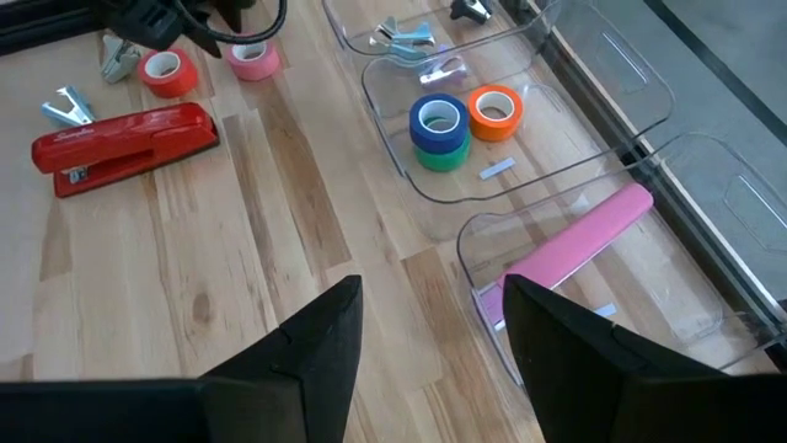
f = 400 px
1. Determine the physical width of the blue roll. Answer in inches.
2.3in
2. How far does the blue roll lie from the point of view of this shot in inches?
16.7in
